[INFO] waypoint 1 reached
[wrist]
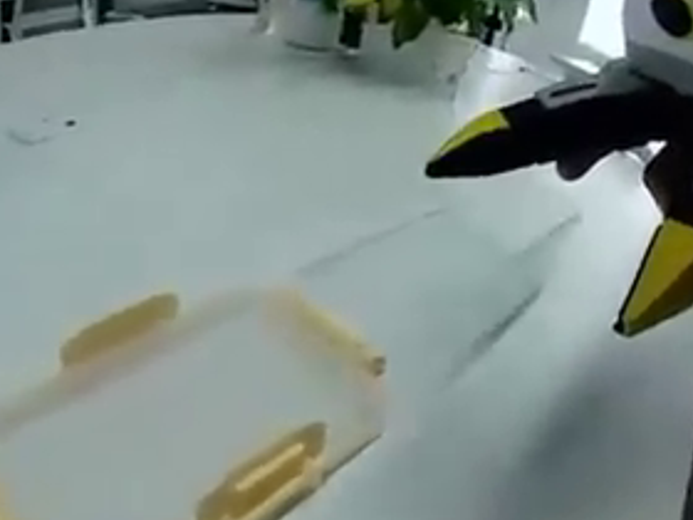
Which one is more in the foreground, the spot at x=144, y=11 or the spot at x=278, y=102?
spot at x=278, y=102
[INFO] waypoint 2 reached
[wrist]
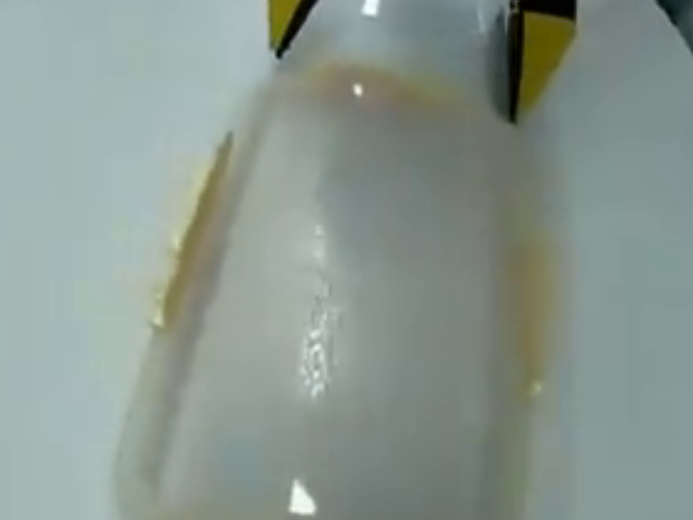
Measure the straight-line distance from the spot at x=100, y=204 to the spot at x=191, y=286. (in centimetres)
5.3
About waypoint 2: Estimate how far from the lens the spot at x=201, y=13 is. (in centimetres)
24.4
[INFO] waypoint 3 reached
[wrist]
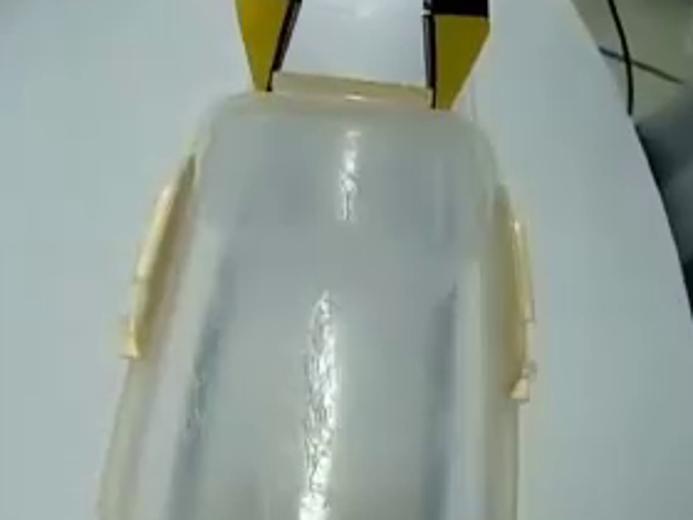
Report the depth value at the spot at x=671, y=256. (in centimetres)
29.0
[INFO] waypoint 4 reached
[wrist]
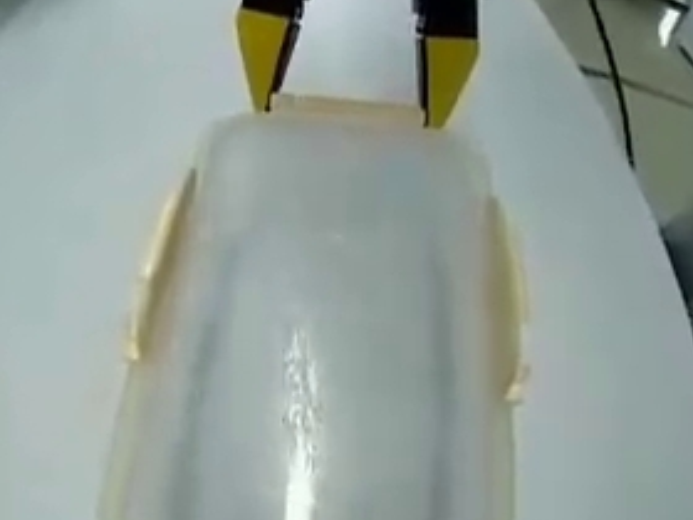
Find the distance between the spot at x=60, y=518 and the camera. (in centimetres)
16.9
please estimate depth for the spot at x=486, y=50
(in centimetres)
39.0
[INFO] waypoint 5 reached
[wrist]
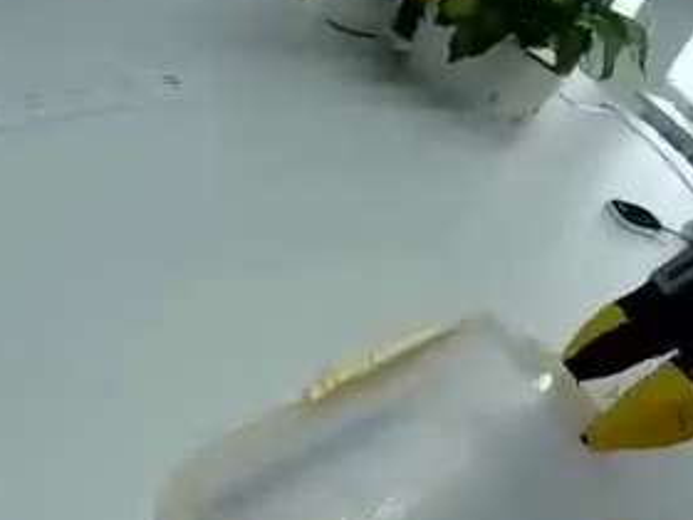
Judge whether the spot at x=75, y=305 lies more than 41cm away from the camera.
no
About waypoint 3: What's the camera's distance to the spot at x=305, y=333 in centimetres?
19.2
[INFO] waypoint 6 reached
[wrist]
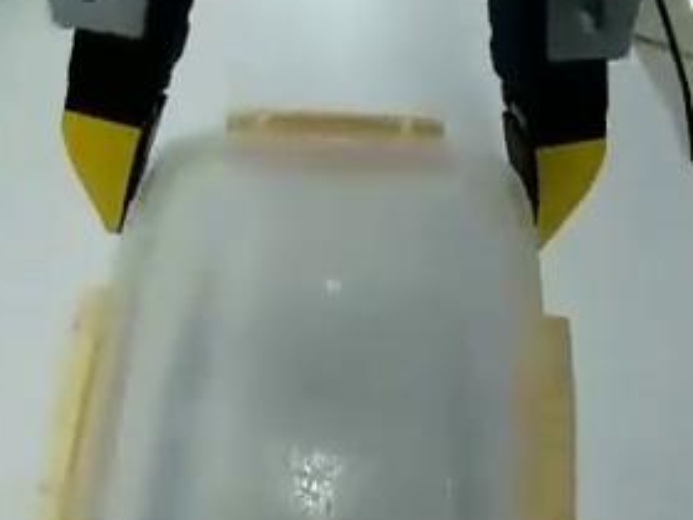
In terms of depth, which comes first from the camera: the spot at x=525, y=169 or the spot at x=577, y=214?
spot at x=525, y=169
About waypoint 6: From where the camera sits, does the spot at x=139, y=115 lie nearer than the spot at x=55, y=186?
yes
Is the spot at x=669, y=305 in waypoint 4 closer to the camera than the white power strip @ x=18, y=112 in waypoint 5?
yes
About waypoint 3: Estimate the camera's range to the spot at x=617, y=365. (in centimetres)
24.4
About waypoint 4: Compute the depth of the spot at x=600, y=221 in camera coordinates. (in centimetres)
29.0
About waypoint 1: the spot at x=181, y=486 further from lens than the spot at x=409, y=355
no
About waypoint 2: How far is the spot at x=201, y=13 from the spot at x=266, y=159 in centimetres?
11.7
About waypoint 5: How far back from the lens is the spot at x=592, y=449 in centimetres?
17.5
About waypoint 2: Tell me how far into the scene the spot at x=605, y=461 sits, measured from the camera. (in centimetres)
14.0
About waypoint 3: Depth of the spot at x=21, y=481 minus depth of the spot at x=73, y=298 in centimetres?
-5.2
